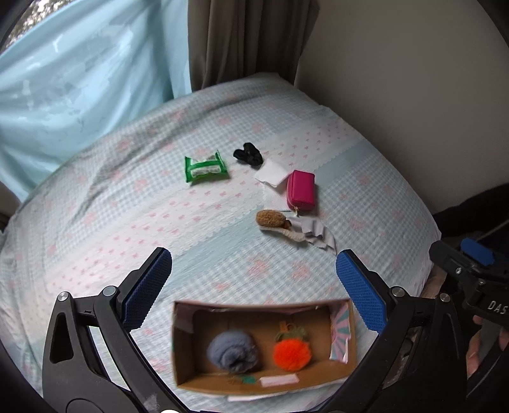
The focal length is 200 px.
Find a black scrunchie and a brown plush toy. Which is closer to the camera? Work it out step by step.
Black scrunchie: at (247, 153), depth ≈ 53.1 cm
Brown plush toy: at (272, 219), depth ≈ 42.0 cm
Comparison: 42.0 < 53.1
Closer: brown plush toy
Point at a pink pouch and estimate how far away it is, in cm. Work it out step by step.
Position in the image: (300, 190)
Endpoints: (301, 170), (301, 212)
Apparent size = 212 − 170 = 42 px
Actual size ≈ 10.7 cm
Distance from the camera = focal length × actual size / apparent size = 200 × 10.7 / 42 = 51.0 cm
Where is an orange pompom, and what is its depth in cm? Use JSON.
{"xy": [291, 352], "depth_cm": 26.6}
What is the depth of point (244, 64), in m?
0.78
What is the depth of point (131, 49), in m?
0.52
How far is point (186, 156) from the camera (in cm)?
54.3
